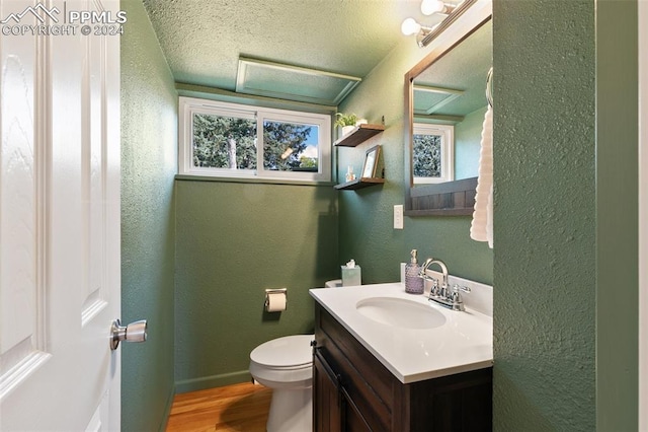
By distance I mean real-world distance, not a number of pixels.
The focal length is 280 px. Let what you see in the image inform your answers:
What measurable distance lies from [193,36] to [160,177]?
2.51 feet

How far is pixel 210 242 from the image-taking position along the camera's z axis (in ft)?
6.71

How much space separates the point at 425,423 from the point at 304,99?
2.13m

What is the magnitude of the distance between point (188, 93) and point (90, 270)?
1.86m

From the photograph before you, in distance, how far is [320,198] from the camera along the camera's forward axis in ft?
7.50

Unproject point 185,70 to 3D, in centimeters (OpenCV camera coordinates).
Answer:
(-89, -94, 180)

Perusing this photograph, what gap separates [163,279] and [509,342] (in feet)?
5.48

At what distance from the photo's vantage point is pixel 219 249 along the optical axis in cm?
206

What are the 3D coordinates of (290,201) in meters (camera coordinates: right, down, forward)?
(-0.27, -0.12, 2.21)

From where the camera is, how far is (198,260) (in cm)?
202

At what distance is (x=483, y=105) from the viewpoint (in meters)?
1.03

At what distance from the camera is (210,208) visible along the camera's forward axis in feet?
6.72

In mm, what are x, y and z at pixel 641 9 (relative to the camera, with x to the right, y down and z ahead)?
(345, -224, 303)

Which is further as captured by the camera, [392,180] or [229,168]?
[229,168]

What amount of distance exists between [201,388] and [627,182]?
2436mm

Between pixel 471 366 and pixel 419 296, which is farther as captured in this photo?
pixel 419 296

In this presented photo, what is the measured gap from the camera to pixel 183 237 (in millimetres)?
1991

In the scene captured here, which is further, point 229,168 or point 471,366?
point 229,168

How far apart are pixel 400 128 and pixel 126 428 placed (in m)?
1.71

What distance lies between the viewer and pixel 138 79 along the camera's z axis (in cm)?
114

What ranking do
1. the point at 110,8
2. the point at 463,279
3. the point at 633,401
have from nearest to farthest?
1. the point at 633,401
2. the point at 110,8
3. the point at 463,279

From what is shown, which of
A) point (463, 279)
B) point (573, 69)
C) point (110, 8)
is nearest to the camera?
point (573, 69)

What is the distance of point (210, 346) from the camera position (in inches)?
80.1
